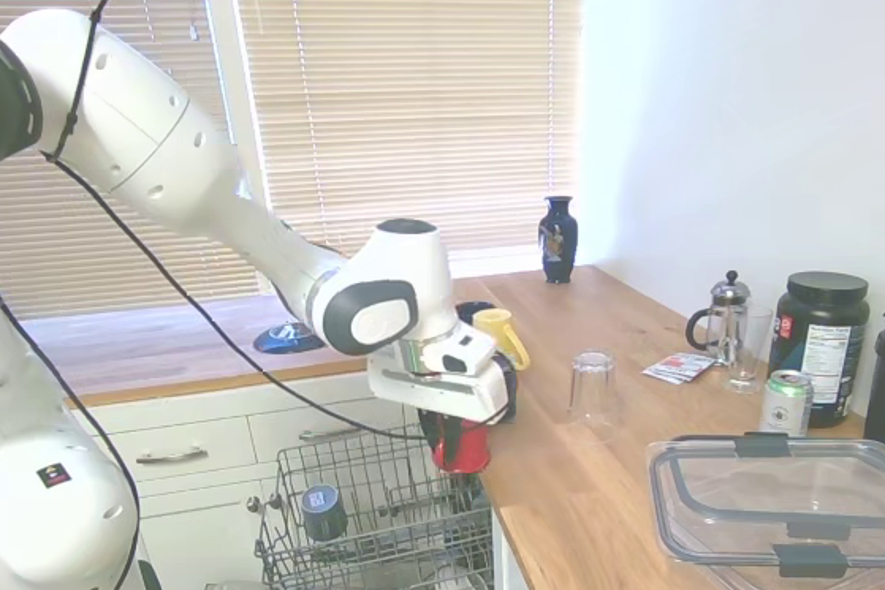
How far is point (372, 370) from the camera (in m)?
0.838
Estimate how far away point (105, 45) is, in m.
0.465
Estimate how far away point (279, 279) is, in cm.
72.6
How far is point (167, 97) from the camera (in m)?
0.495
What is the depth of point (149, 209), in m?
0.528
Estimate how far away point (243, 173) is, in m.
0.554
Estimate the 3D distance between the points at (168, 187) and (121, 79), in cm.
8.2
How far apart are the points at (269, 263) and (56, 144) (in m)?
0.258
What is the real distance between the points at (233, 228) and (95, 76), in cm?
21.1
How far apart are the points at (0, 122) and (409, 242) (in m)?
0.367
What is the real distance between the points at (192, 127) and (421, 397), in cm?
42.6
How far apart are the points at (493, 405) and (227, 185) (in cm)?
39.0
